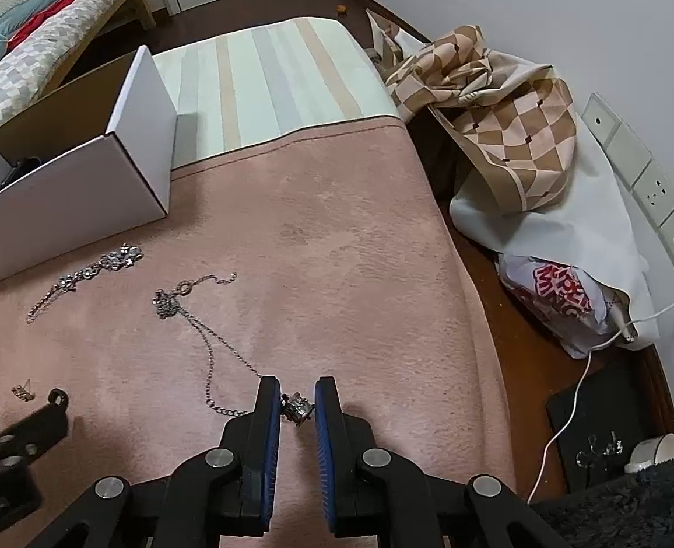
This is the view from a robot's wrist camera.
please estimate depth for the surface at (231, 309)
approximately 166 millimetres
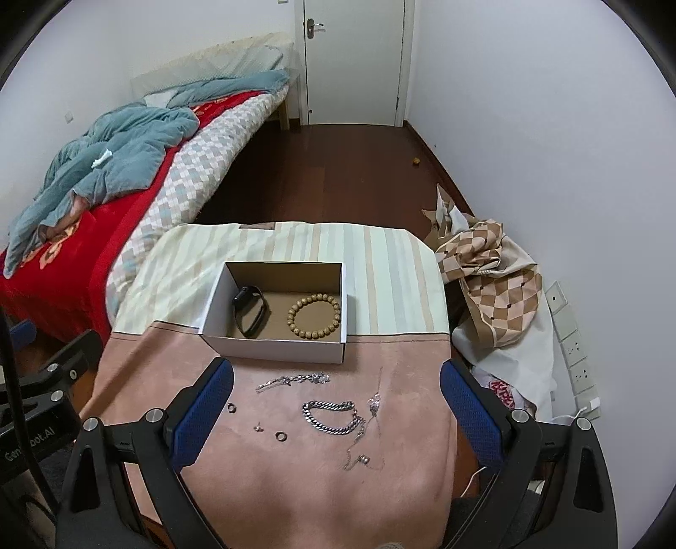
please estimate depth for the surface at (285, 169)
approximately 1486 millimetres
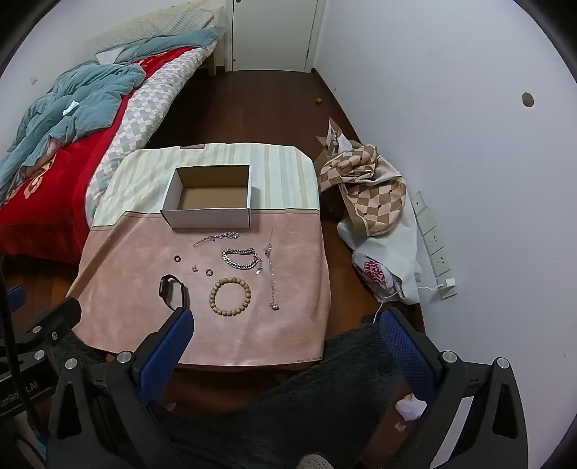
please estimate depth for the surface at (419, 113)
approximately 680 millimetres
